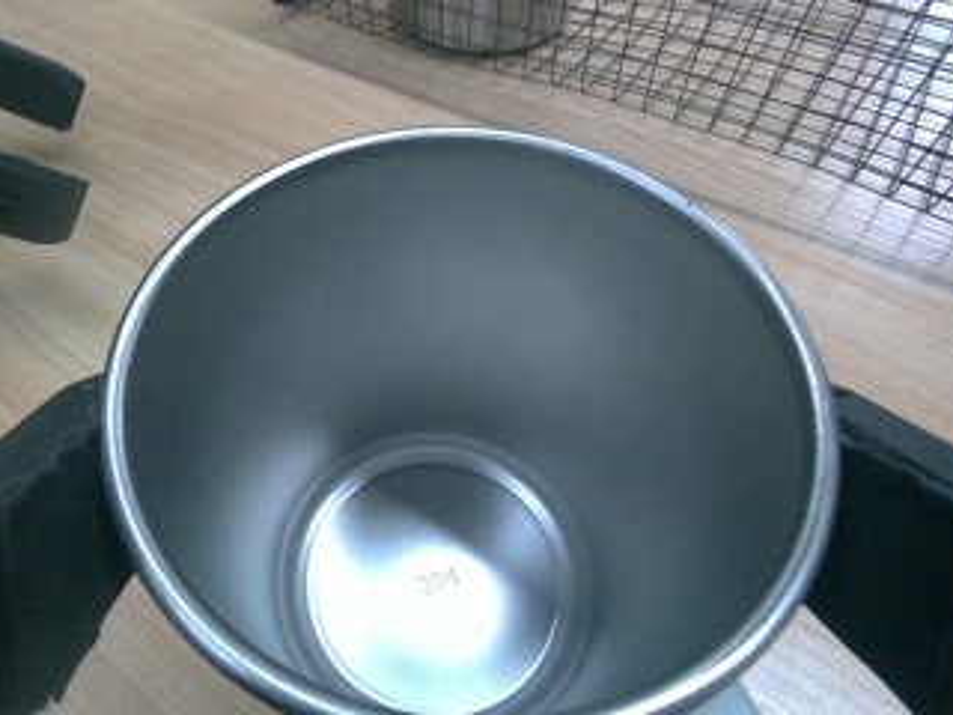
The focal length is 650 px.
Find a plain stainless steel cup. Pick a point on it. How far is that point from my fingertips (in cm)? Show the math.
Where the fingertips would meet: at (440, 394), depth ≈ 11.2 cm
Plain stainless steel cup: at (472, 433), depth ≈ 12.3 cm
Forward = object depth - fingertip depth = 12.3 - 11.2 = 1.1 cm
Right of the fingertips ≈ 0.7 cm
Down from the fingertips ≈ 0.8 cm
Distance = √(forward² + right² + down²) = √(1.1² + 0.7² + 0.8²) = 1.5 cm
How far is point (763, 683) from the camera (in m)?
0.145
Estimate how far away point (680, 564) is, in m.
0.086
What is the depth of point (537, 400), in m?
0.112
